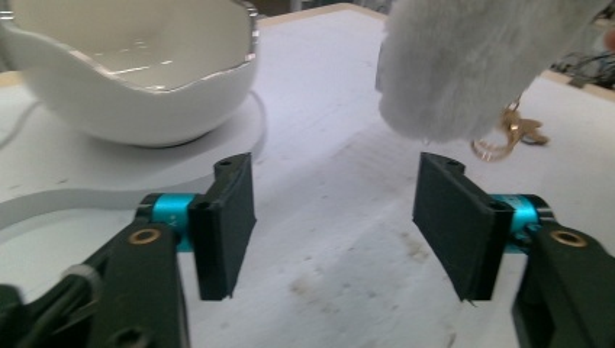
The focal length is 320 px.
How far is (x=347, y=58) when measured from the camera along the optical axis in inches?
15.70

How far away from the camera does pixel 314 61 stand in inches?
14.99

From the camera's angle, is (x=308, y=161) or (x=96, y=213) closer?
(x=96, y=213)

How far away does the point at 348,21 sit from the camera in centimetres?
52.3

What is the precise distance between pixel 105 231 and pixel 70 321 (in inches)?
5.06

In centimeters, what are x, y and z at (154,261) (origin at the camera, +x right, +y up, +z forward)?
(-3.1, -1.8, 6.4)

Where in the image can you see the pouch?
[463,65]

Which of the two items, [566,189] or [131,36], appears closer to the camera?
[131,36]

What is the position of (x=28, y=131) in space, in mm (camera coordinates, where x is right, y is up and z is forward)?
(-188, 29, 210)

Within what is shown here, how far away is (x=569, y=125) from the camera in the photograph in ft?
1.12

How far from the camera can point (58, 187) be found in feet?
0.58

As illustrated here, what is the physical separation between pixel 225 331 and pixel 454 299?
120mm

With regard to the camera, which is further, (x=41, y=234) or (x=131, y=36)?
(x=131, y=36)

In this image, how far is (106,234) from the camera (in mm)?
173

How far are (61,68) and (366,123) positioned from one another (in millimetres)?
221

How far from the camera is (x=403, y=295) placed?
167mm

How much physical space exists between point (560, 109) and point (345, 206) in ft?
1.09

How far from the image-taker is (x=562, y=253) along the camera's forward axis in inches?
2.49

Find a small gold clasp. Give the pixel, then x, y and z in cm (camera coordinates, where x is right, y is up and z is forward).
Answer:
(508,134), at (19.7, 3.9, 30.8)
